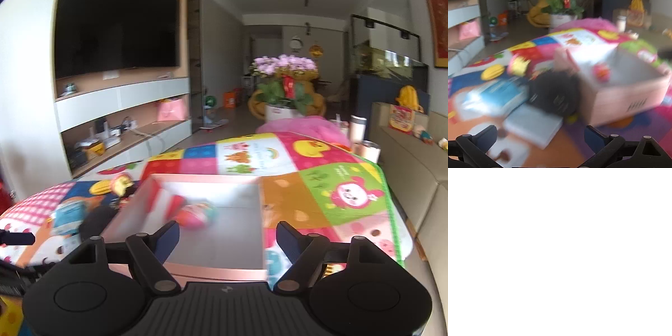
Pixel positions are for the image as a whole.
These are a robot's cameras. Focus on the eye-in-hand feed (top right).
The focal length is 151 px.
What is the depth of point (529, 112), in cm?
23.9
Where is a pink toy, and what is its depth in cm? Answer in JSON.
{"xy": [601, 72], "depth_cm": 32.4}
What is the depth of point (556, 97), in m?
0.214
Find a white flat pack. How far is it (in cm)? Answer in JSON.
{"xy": [533, 126], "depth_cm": 21.6}
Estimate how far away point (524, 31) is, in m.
3.039
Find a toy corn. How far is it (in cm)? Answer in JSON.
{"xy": [493, 72], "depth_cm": 36.2}
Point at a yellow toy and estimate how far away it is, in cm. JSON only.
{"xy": [519, 64], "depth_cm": 35.6}
